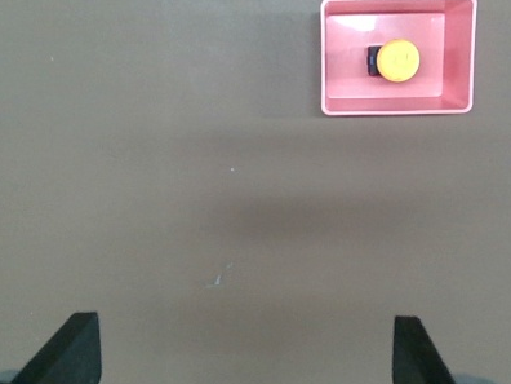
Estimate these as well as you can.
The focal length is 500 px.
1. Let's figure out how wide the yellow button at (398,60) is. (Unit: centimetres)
Around 3.9 centimetres
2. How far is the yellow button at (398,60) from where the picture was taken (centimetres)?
Around 46.1 centimetres
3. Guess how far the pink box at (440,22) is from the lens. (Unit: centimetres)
Around 53.1 centimetres
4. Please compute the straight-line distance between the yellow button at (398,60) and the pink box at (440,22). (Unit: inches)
Around 4.2 inches
